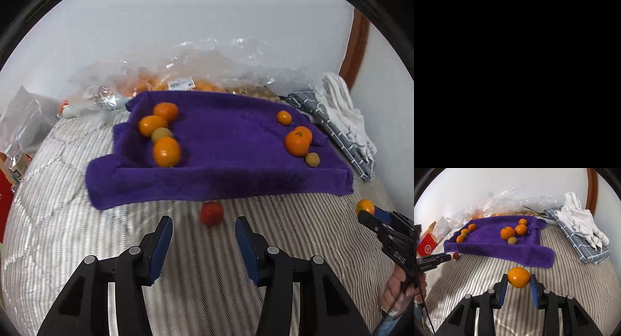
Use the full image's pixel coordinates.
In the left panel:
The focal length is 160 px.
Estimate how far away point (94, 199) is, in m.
0.131
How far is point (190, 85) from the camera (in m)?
0.308
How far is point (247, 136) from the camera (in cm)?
24.3
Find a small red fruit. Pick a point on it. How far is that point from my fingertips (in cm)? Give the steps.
Where the fingertips would meet: at (204, 220), depth ~ 13.1 cm
Small red fruit: at (211, 212), depth ~ 13.5 cm
Ahead = object depth - fingertip depth = 13.5 - 13.1 = 0.4 cm
Right of the fingertips ~ 0.6 cm
Down from the fingertips ~ -0.5 cm
Distance = sqrt(ahead**2 + right**2 + down**2) = sqrt(0.4**2 + 0.6**2 + (-0.5)**2) = 0.9 cm
